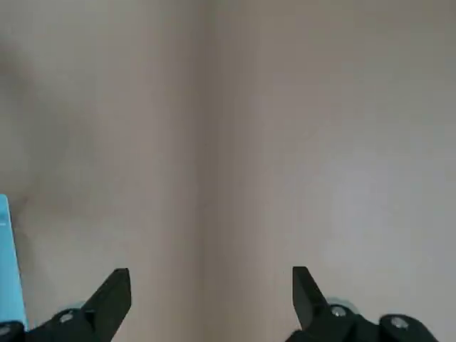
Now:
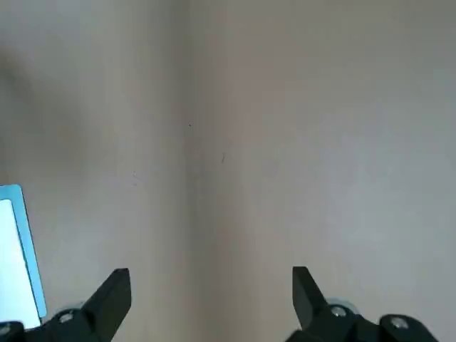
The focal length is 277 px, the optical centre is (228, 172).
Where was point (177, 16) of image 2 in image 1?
[199, 17]
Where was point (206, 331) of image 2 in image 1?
out of view
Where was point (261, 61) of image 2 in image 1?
[289, 78]
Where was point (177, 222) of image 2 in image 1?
[179, 246]
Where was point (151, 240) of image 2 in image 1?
[149, 262]
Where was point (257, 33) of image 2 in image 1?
[288, 46]
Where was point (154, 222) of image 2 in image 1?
[153, 244]
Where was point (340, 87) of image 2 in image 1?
[372, 115]
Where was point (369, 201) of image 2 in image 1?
[389, 240]
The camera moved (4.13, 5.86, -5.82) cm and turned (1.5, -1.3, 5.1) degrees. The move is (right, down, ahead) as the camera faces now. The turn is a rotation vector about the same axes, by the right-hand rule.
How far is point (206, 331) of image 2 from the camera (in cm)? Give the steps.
Match in image 1: out of view, so can't triangulate
Depth ~ 62.2 cm
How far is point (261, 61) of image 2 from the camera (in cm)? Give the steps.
Match in image 1: (289, 78)
Lens distortion: small
Without the rotation = (289, 78) rotated by (-1.5, 1.3, -5.1) degrees = (287, 80)
Shift in x = 287 - 261 = 26 px
Pixels from centre = 287 - 228 = 59 px
Depth = (focal length * move right - pixels from centre * move ahead) / shift = (277 * 4.13 - 59 * (-5.82)) / 26 = (1144.01 - (-343.38)) / 26 = 1487.39 / 26 = 57.2 cm
